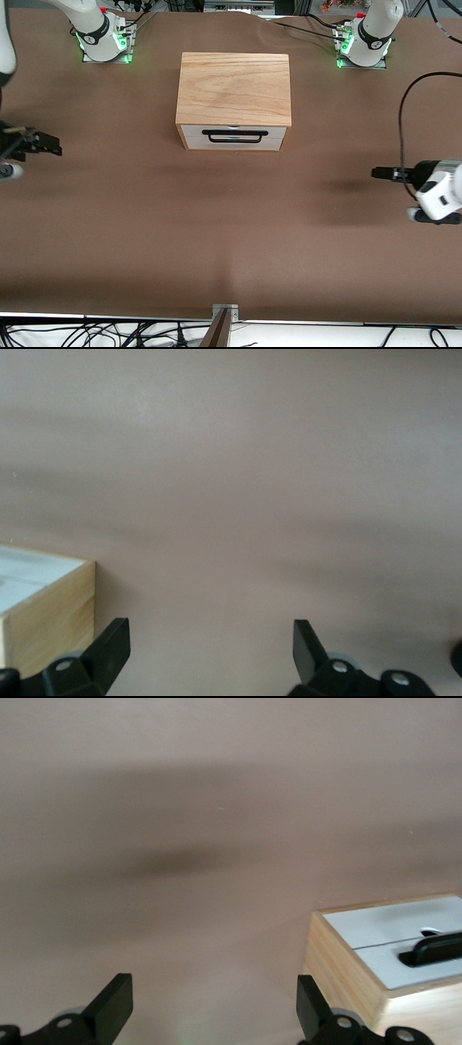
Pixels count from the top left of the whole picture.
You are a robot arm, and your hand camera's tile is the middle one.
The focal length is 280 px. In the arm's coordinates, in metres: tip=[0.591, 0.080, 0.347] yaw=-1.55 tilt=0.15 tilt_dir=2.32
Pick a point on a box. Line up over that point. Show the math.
Box: at (62, 602)
Spot straight below the gripper: (246, 516)
Error right in the picture ≈ -0.307 m
Error up in the picture ≈ -0.133 m
Picture right, in the arm's axes = (cos(yaw), sin(yaw)) = (cos(-1.55), sin(-1.55)) = (0.021, -1.000)
Picture up, in the arm's axes = (-sin(yaw), cos(yaw)) = (1.000, 0.021)
Move = error right × picture right + error up × picture up = -0.307 × (0.021, -1.000) + (-0.133) × (1.000, 0.021) = (-0.139, 0.304) m
New position = tip + move = (0.591, 0.080) + (-0.139, 0.304) = (0.452, 0.384) m
Length of the move = √((-0.139)² + 0.304²) = 0.334 m
Lined up already (within 0.02 m)? 0.334 ≥ 0.02, so no
